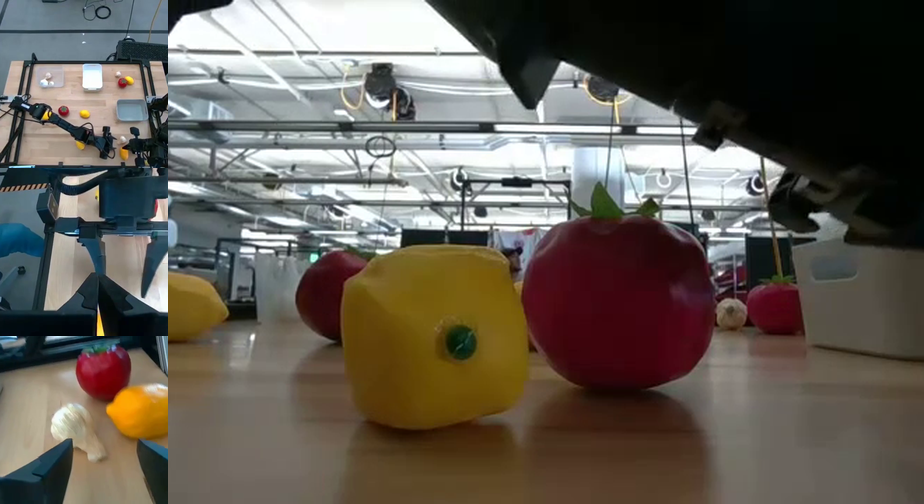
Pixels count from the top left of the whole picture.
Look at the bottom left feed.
Q: In this image, how far are the gripper's fingertips from the orange-yellow lemon-like fruit near 145,410? I need it in inches. Round it.
A: 2 inches.
Q: How much reach is still needed along the approach axis to get level with the red tomato near 103,370? I need it in inches. Round it.
A: 3 inches.
Q: In this camera frame, is the red tomato near 103,370 above or below where the gripper is pointing, i.e. should it move up or down?
A: Up.
Q: what sideways move puts the gripper in line with the whitish garlic bulb near 73,427? I need it in inches. Round it.
A: Left by 1 inch.
Q: camera to the whitish garlic bulb near 73,427 distance pls
I need it in inches. Round it.
A: 5 inches.
